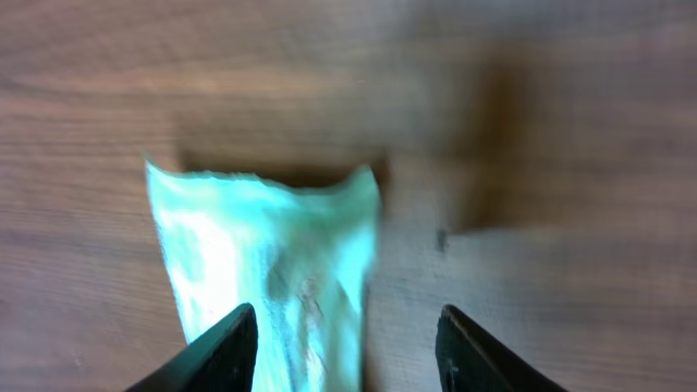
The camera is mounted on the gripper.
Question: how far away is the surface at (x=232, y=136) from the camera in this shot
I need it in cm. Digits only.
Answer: 12.5

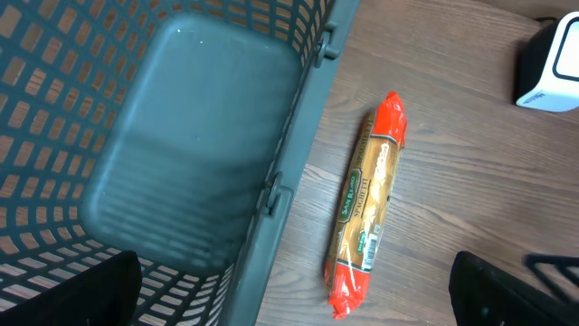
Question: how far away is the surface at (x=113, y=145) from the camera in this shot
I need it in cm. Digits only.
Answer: 41.7

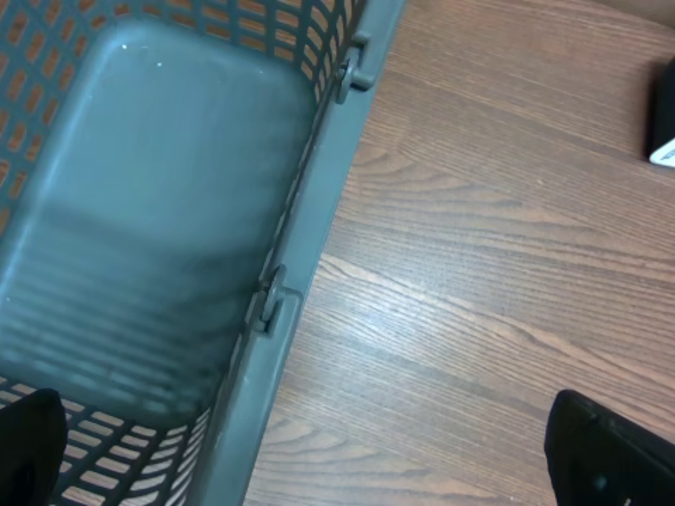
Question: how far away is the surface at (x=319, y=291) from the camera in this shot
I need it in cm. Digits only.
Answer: 44.7

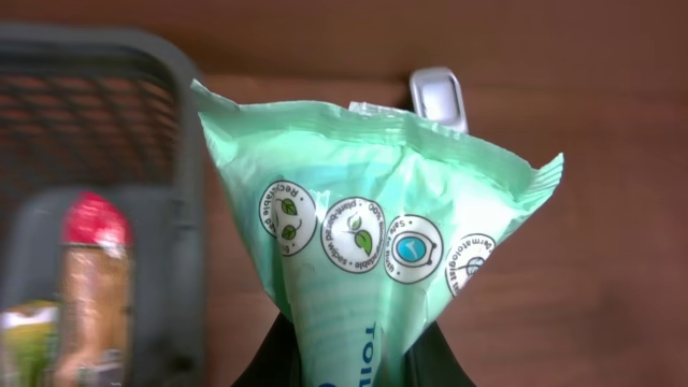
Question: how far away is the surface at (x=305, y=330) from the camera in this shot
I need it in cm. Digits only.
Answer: 6.4

